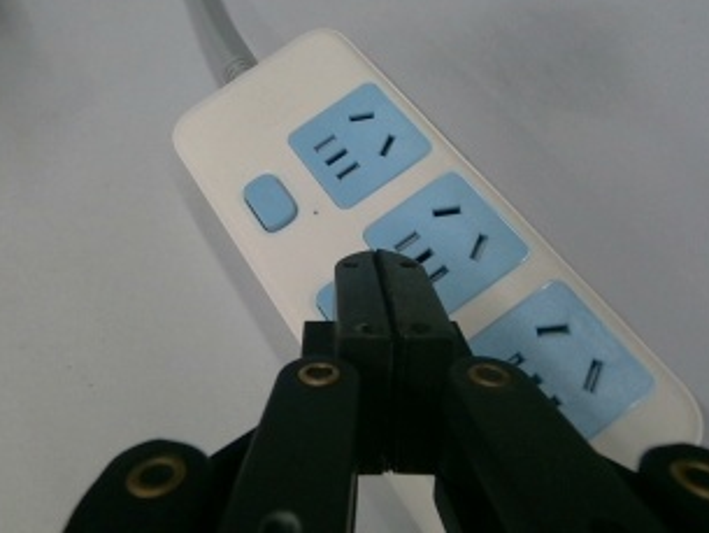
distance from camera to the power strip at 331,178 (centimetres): 15.3
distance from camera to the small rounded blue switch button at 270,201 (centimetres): 15.3
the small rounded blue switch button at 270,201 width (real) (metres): 0.012
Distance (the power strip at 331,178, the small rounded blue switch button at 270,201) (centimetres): 2.0
